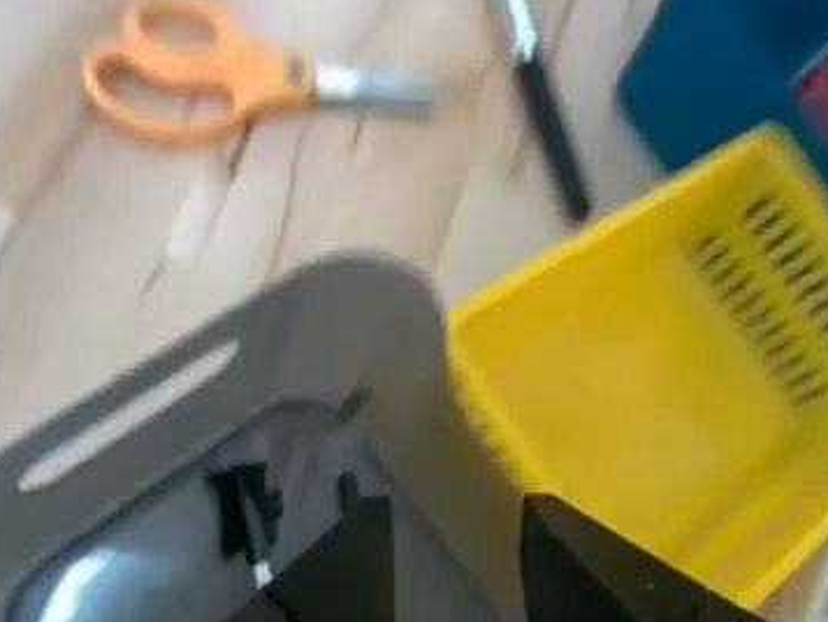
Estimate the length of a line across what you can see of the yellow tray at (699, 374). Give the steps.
Real span ≈ 11.5 cm
Edge pixels: (592, 224), (819, 546)
Apparent span = √((819 − 592)² + (546 − 224)²) = 394 px
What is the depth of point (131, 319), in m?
0.236
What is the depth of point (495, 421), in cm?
19.6
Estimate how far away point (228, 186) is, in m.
0.257
